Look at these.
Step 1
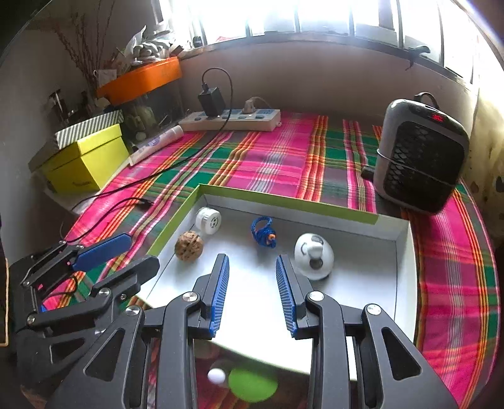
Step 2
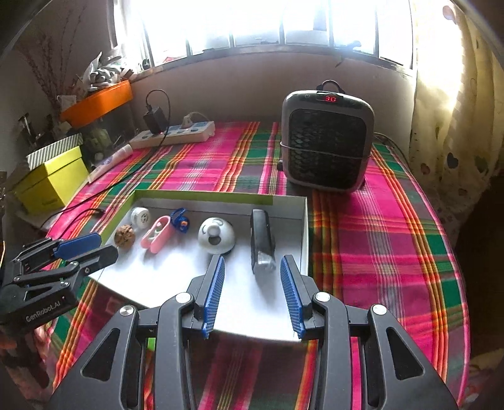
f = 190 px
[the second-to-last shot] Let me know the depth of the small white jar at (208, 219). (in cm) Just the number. 19.9
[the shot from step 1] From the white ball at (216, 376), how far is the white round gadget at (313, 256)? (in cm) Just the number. 12.3
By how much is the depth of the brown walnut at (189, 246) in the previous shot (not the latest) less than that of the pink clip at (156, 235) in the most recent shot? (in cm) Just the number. 3.6
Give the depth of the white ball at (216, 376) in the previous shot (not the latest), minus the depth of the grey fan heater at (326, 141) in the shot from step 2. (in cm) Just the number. -11.2
